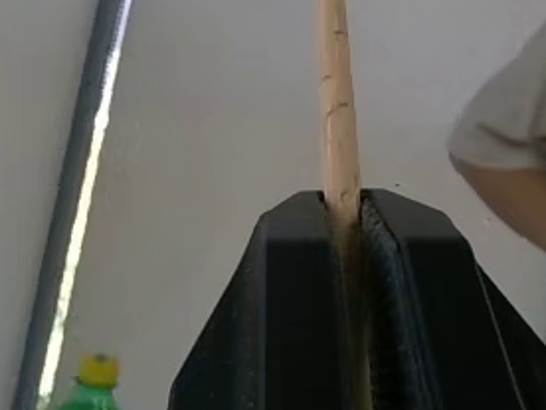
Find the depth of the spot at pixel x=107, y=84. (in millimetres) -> That's 867 millimetres.
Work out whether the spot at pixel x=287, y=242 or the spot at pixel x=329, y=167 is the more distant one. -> The spot at pixel x=329, y=167, it's more distant.
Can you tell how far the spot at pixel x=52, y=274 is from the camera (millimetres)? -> The spot at pixel x=52, y=274 sits about 906 millimetres away.
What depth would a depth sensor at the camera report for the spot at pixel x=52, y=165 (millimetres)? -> Estimated at 860 millimetres.
